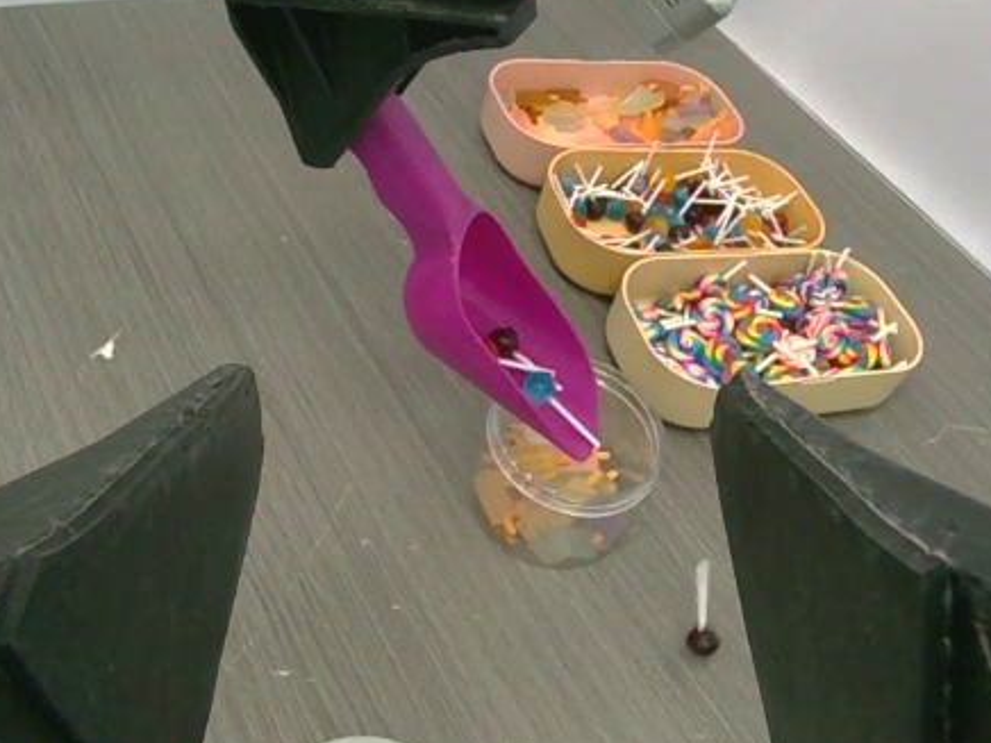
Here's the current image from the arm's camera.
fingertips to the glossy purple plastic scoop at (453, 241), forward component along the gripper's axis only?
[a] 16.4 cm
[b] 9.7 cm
a
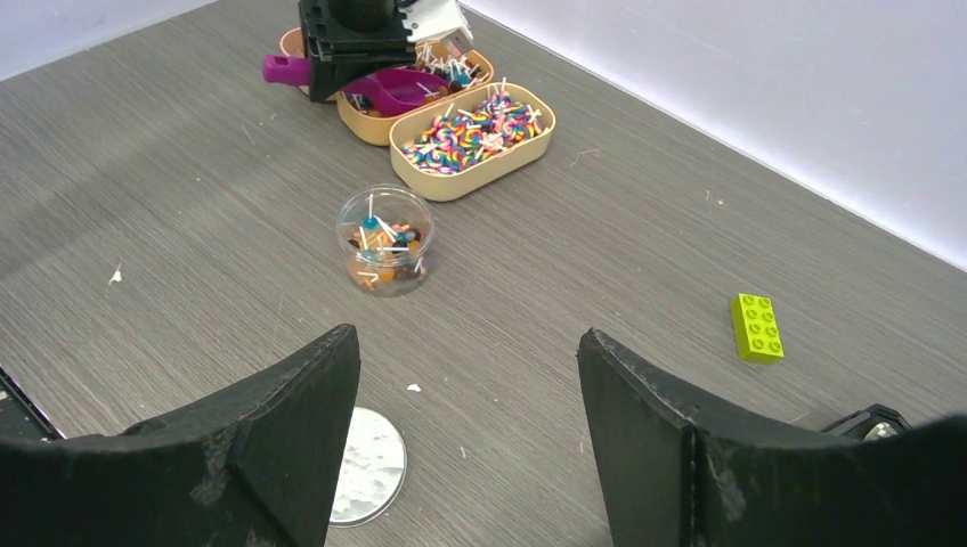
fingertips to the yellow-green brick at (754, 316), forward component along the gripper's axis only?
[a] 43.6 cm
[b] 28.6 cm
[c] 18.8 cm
c
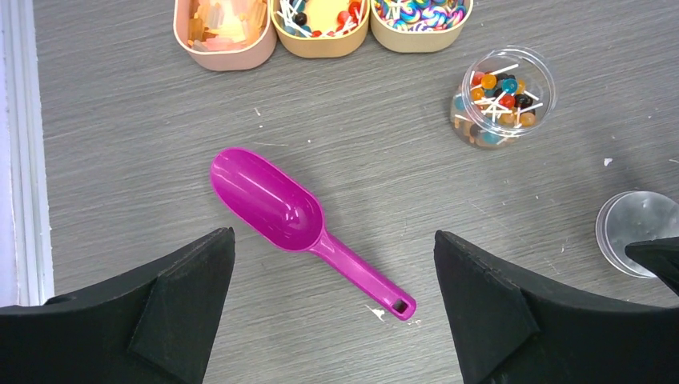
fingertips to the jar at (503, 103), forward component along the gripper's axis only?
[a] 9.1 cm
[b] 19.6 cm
b
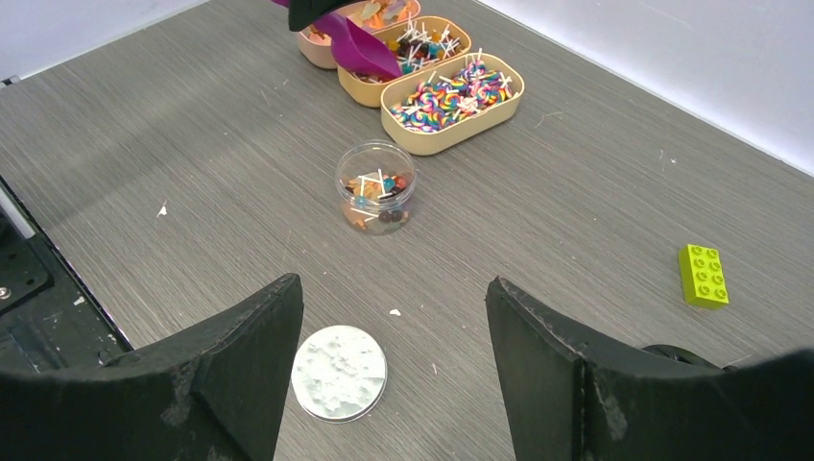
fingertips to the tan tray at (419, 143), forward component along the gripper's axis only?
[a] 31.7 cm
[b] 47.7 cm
a
